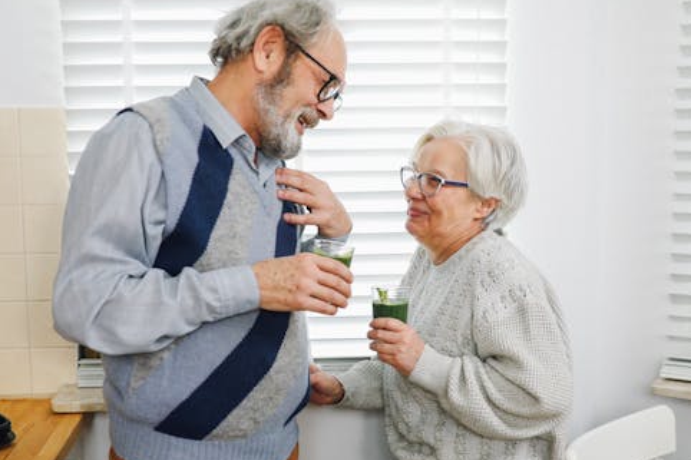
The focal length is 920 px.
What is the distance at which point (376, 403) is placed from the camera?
2207mm

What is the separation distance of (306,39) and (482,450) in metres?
0.91

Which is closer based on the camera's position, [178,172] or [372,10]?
[178,172]

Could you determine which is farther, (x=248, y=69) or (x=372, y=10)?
(x=372, y=10)

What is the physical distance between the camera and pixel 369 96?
2426 millimetres

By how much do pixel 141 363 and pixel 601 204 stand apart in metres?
1.38

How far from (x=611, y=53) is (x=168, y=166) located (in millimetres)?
1334

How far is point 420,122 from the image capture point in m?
2.43

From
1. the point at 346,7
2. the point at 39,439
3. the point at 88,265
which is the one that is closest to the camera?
the point at 88,265

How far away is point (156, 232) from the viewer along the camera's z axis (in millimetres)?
1661

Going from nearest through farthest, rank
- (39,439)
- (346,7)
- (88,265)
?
(88,265) < (39,439) < (346,7)

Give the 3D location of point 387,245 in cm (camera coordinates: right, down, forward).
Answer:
(11, 4, 245)

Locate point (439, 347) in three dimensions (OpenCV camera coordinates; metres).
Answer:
(0.20, 0.25, 1.97)

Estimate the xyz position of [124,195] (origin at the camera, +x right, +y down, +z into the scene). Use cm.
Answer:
(-38, -6, 160)

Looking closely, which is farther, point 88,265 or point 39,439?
point 39,439

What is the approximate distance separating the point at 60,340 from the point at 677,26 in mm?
1761

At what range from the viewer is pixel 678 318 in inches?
96.1

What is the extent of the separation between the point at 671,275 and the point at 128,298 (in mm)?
1507

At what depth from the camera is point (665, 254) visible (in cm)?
245

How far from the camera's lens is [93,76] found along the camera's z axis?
233cm

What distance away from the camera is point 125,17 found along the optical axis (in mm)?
2328

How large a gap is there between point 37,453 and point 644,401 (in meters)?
1.55

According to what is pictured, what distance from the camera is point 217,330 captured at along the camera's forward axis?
5.59ft
